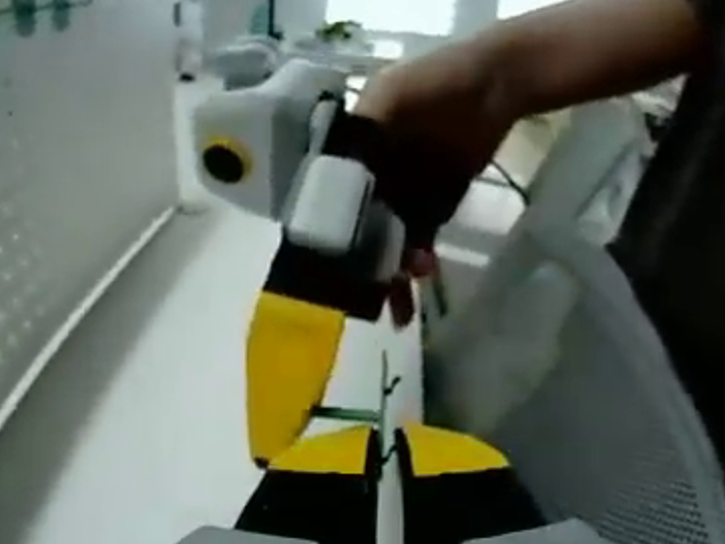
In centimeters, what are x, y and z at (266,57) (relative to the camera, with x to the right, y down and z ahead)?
(-4.8, -10.4, 18.6)

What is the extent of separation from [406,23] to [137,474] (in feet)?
17.581

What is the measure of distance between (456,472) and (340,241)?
0.076 m

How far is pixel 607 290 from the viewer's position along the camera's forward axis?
251mm

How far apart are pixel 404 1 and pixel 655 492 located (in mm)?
5415

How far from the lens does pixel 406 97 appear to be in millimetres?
194

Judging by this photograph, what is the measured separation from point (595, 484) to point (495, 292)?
187 mm

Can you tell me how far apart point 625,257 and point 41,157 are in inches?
19.11

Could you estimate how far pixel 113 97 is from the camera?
40.1 centimetres

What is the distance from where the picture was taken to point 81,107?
34.6cm

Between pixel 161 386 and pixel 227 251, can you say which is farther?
pixel 227 251

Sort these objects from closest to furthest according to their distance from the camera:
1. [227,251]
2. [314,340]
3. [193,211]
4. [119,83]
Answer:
[314,340] < [119,83] < [227,251] < [193,211]

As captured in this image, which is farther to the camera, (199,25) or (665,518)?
(199,25)

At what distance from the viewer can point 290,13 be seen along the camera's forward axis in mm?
4419

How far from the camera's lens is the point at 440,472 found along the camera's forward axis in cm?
8.2

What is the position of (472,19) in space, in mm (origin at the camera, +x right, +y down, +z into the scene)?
(1332, -3040, 4395)

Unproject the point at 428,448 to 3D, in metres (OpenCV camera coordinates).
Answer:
(0.015, 0.042, 0.094)

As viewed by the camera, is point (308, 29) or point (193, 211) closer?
point (193, 211)

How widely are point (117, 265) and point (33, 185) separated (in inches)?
7.27

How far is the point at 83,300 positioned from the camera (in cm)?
40.2

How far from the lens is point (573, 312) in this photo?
274 mm

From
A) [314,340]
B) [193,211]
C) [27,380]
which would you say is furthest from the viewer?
[193,211]

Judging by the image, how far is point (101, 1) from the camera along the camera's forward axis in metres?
0.322
